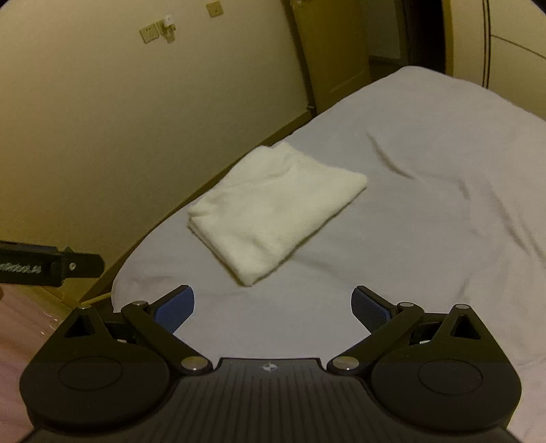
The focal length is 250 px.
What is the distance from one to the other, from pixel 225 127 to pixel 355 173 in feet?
2.872

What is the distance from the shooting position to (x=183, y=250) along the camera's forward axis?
48.8cm

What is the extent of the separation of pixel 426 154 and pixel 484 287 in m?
0.324

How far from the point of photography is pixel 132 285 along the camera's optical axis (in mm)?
476

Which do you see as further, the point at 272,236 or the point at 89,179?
the point at 89,179

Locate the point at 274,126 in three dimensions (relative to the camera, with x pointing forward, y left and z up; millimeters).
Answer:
(1308, -6, 601)

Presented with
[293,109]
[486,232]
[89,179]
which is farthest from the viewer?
[293,109]

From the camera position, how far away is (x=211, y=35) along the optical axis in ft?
2.881

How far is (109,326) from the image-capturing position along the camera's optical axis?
75 mm

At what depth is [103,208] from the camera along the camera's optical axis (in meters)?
1.008

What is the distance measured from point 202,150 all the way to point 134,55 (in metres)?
0.580

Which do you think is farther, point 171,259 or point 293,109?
point 293,109

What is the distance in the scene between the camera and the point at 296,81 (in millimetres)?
1221

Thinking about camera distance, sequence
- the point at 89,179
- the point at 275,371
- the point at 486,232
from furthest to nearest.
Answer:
the point at 89,179
the point at 486,232
the point at 275,371

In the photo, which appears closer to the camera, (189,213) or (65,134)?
(189,213)

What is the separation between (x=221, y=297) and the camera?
0.425 meters

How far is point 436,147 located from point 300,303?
479 millimetres

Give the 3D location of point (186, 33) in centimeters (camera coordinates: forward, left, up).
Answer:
(81.7, 38.2, 89.4)

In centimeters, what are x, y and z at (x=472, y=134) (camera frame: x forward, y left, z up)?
(49.2, -53.2, 27.5)

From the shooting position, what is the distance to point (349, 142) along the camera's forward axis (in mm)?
565

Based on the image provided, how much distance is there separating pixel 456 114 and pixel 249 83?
3.089ft

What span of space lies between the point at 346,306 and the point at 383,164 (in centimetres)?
32.7

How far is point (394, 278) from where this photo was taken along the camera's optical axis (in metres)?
0.387
